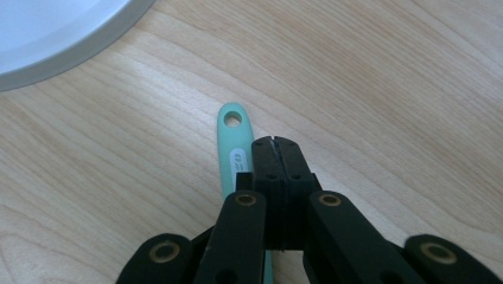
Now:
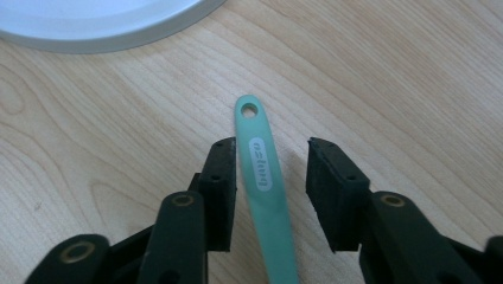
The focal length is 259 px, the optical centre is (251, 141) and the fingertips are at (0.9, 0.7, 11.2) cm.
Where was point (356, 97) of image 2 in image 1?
[282, 105]
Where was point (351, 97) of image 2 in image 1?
[277, 106]
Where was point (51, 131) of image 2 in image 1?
out of view
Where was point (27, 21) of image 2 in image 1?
out of view
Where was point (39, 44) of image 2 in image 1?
out of view
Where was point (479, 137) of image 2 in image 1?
[415, 132]
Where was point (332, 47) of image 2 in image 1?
[253, 56]
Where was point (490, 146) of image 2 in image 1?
[427, 140]
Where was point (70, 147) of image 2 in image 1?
out of view
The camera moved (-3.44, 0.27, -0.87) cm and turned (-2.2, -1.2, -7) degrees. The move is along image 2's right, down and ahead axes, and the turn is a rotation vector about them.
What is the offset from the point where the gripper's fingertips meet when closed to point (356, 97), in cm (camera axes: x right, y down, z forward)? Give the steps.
Same point in image 1: (282, 105)
Lens distortion: small
Without the rotation = (282, 105) rotated by (2.2, 1.2, 7) degrees = (293, 99)
Disparity in x = 293 − 356 = -63 px
Pixels from centre = 293 − 251 = 42 px
Depth = (focal length × move right − pixels from centre × move ahead) / disparity = (259 × (-3.44) − 42 × (-0.87)) / (-63) = (-890.96 − (-36.54)) / (-63) = -854.42 / (-63) = 13.6 cm
Right of the camera = (x − centre x) × depth / focal length = (356 − 251) × 13.6 / 259 = 5.5 cm
Down from the camera = (y − centre y) × depth / focal length = (97 − 141) × 13.6 / 259 = -2.3 cm
Offset = (right, down, depth) − fingertips = (5.5, -2.3, 13.6) − (0.9, 0.7, 11.2) = (4.6, -3.0, 2.4) cm
Between the fingers? no
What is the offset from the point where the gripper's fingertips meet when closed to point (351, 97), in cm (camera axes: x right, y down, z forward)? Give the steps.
Same point in image 1: (277, 106)
Lens distortion: small
Without the rotation = (277, 106) rotated by (2.2, 1.2, 7) degrees = (287, 100)
Disparity in x = 287 − 351 = -64 px
Pixels from centre = 287 − 251 = 36 px
Depth = (focal length × move right − pixels from centre × move ahead) / disparity = (259 × (-3.44) − 36 × (-0.87)) / (-64) = (-890.96 − (-31.32)) / (-64) = -859.64 / (-64) = 13.4 cm
Right of the camera = (x − centre x) × depth / focal length = (351 − 251) × 13.4 / 259 = 5.2 cm
Down from the camera = (y − centre y) × depth / focal length = (97 − 141) × 13.4 / 259 = -2.3 cm
Offset = (right, down, depth) − fingertips = (5.2, -2.3, 13.4) − (0.9, 0.7, 11.2) = (4.3, -3.0, 2.2) cm
Between the fingers? no
